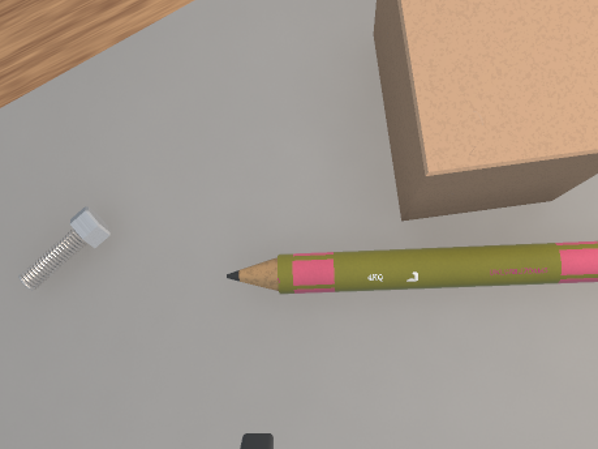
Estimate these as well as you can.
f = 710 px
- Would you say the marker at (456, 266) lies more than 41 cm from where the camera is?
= no
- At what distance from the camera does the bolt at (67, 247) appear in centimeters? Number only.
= 25.2
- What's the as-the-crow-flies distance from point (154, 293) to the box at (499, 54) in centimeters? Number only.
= 14.7
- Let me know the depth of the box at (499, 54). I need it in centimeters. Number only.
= 17.8
